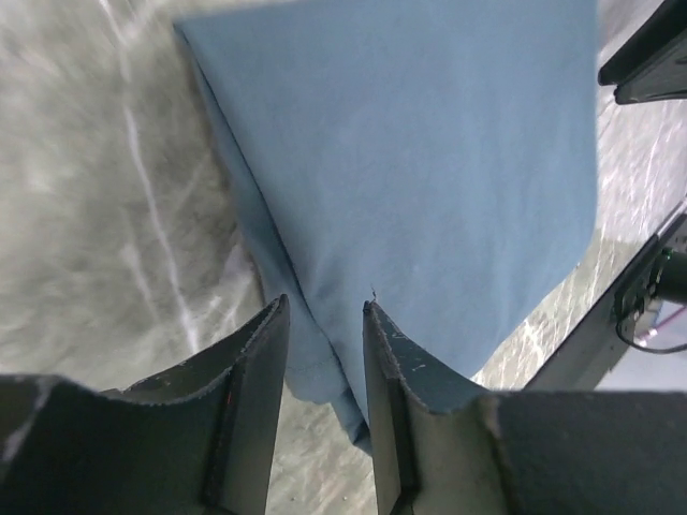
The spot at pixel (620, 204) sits 42.7cm from the camera.
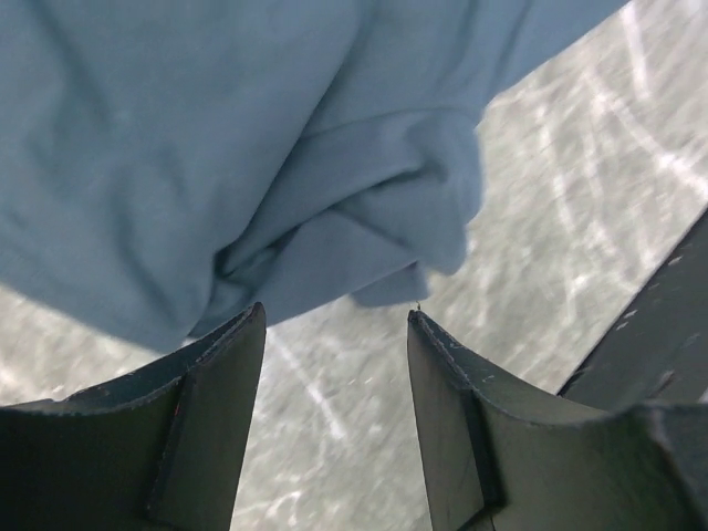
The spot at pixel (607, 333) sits 31.7cm from the camera.
